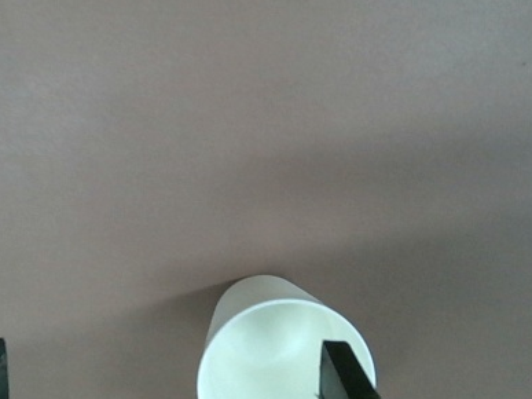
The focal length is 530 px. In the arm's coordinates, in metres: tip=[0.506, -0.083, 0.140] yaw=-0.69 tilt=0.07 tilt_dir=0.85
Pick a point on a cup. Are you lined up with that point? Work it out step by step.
Cup: pixel (257, 344)
Where the gripper would land: (179, 271)
Offset right in the image: about 0.045 m
Offset up in the image: about -0.043 m
Image right, in the arm's axes = (cos(yaw), sin(yaw)) = (cos(-0.69), sin(-0.69)) = (0.771, -0.637)
Image up, in the arm's axes = (-sin(yaw), cos(yaw)) = (0.637, 0.771)
Move = offset right * image right + offset up * image up = 0.045 * (0.771, -0.637) + (-0.043) * (0.637, 0.771) = (0.007, -0.062) m
New position = tip + move = (0.506, -0.083) + (0.007, -0.062) = (0.513, -0.145) m
Length of the move = sqrt(0.007^2 + (-0.062)^2) = 0.062 m
Lined up (within 0.02 m)? 0.062 >= 0.02, so no
